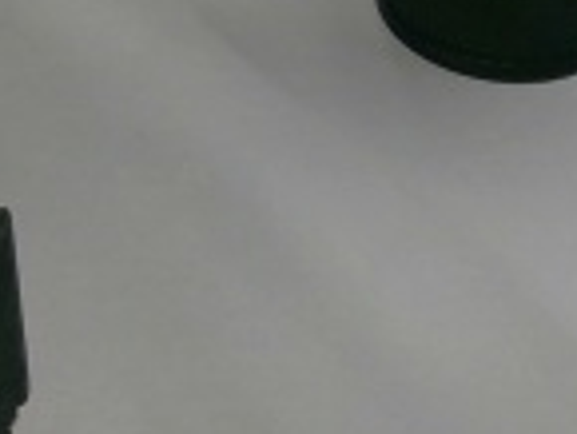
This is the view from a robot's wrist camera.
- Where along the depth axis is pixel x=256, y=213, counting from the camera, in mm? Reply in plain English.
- The distance from the camera to pixel x=256, y=213 is 231 mm.
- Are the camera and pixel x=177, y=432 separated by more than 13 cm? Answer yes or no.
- Yes
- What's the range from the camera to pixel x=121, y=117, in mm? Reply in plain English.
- From the lens, pixel x=121, y=117 is about 255 mm away.
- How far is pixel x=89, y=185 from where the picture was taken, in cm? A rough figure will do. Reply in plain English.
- From where the picture was taken, pixel x=89, y=185 is about 24 cm away.
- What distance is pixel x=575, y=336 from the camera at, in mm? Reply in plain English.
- The range from the camera to pixel x=575, y=336 is 205 mm.
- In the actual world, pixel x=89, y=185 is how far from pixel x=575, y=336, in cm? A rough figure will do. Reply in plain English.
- The direct distance between pixel x=89, y=185 and pixel x=575, y=336 works out to 13 cm.
